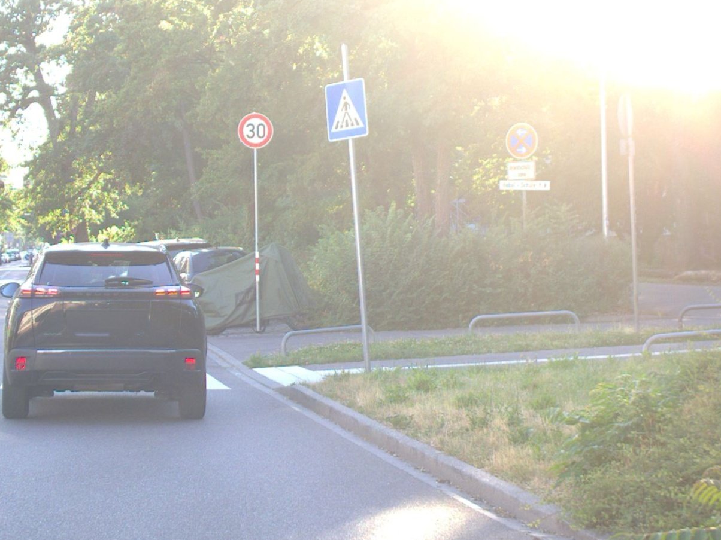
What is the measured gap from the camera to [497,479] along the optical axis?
12.0m

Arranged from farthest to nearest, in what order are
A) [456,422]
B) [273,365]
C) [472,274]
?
[472,274]
[273,365]
[456,422]

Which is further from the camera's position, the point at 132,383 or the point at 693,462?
the point at 132,383

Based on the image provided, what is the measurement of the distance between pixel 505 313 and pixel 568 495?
57.7ft

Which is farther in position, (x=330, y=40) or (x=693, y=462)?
(x=330, y=40)

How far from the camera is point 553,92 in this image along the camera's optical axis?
1641 inches

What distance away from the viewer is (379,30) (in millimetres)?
33867

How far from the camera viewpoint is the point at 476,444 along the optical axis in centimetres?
1390

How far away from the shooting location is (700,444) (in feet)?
31.1

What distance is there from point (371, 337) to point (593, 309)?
7.60 metres

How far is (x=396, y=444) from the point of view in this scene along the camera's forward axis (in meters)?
15.3

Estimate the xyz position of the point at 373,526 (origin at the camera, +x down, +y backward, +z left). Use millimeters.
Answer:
(1322, -10651, -67)

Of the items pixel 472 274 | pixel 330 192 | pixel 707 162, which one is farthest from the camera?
pixel 707 162

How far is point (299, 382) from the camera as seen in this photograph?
22.8 m

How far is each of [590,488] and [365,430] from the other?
21.4ft

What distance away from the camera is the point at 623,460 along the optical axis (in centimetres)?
1062

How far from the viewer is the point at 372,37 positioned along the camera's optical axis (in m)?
34.7

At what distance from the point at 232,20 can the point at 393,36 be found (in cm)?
1172

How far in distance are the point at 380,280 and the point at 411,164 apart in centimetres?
852

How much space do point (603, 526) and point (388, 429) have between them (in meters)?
6.17

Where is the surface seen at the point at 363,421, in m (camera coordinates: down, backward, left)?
(1.24, -16.83, -0.02)

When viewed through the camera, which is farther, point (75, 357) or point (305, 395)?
point (305, 395)

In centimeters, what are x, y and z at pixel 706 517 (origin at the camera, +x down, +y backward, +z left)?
(107, -896, -149)
